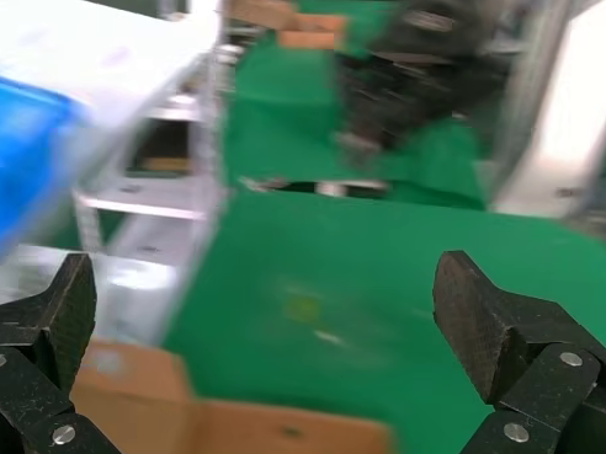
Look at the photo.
### Find which of the spot at pixel [168, 439] and the spot at pixel [460, 401] lies farther from the camera.
the spot at pixel [460, 401]

### How far back from the lens is the spot at pixel [214, 117]?
795 mm

### For this image, determine the depth of the spot at pixel [248, 126].
1319 mm

### Which is nearest the camera out of the spot at pixel [547, 179] and the spot at pixel [402, 410]?
the spot at pixel [402, 410]

### dist the spot at pixel [402, 410] to the spot at pixel [547, 179]?
1579 mm

### Report the depth value at the spot at pixel [127, 366].
496 mm

